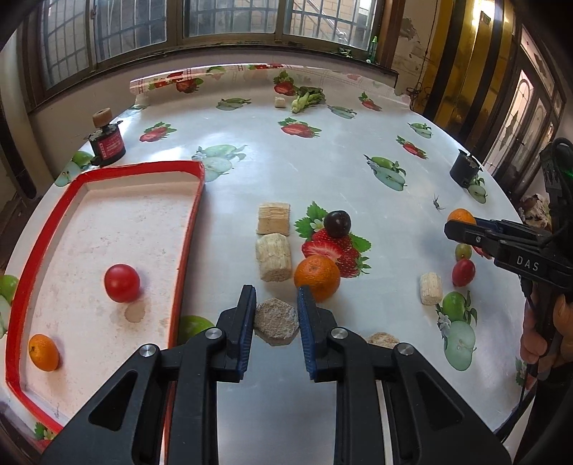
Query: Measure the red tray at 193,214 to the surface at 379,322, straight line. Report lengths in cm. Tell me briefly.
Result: ~18.7 centimetres
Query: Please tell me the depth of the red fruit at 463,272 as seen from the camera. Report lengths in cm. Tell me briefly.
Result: Its depth is about 17.5 centimetres.
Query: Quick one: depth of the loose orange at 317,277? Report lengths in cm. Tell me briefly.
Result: Its depth is about 15.5 centimetres.
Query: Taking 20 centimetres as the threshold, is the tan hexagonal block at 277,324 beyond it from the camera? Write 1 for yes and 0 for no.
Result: 0
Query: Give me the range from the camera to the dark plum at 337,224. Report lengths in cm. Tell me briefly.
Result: Roughly 20.4 centimetres.
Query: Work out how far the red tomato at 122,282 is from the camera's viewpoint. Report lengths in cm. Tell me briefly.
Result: Its depth is about 13.9 centimetres.
